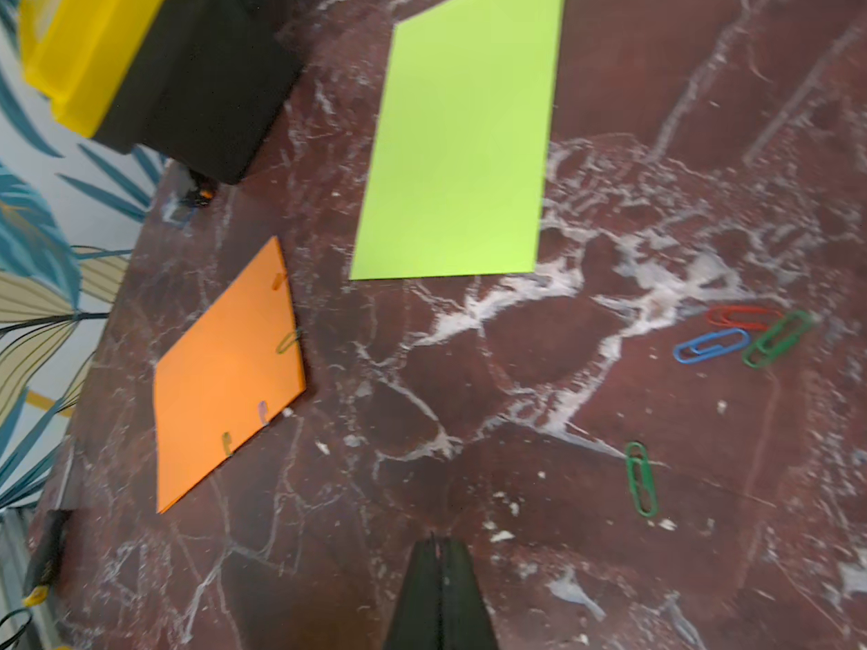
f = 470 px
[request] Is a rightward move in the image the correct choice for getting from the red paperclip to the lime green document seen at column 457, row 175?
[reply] No.
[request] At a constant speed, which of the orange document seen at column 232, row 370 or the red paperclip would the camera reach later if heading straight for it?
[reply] The orange document.
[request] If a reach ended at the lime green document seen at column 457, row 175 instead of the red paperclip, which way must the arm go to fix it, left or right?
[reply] Right.
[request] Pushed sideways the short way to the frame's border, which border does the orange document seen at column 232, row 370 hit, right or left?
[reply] Left.
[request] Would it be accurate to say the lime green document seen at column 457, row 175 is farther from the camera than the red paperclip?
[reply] Yes.
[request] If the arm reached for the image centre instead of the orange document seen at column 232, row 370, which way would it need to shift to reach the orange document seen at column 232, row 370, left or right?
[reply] Left.
